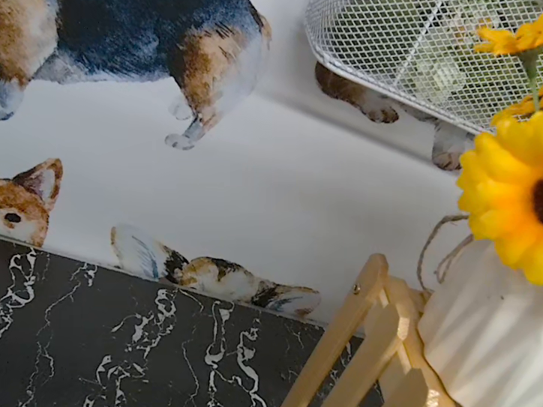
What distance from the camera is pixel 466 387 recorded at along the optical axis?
0.709ft

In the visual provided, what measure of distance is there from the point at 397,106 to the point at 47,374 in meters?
0.444

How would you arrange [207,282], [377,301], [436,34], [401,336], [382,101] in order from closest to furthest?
[401,336], [377,301], [436,34], [382,101], [207,282]

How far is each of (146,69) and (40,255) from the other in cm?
23.5

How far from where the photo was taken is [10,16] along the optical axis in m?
0.492

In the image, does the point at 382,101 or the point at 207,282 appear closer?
the point at 382,101

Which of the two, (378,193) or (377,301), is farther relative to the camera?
(378,193)

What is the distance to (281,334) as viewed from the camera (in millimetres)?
635

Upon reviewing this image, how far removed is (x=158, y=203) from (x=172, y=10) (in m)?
0.200

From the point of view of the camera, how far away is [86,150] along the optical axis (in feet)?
1.846

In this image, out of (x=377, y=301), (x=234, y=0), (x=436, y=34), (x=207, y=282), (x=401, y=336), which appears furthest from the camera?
(x=207, y=282)

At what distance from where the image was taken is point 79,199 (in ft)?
1.933

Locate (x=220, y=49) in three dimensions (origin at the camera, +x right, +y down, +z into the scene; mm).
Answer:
(-51, -140, 525)

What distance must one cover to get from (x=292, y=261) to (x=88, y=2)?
354 millimetres

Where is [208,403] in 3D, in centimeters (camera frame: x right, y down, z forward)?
(-6.7, 19.8, 50.8)

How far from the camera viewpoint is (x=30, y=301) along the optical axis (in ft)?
1.721

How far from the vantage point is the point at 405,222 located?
25.42 inches

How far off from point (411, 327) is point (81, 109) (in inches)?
16.56

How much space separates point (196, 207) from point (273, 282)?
14.7 cm

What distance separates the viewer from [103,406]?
45.9cm

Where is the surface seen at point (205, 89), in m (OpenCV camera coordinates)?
(-0.069, -0.107, 0.542)

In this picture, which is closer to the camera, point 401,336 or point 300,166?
point 401,336

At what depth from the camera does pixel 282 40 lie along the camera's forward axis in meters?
0.527
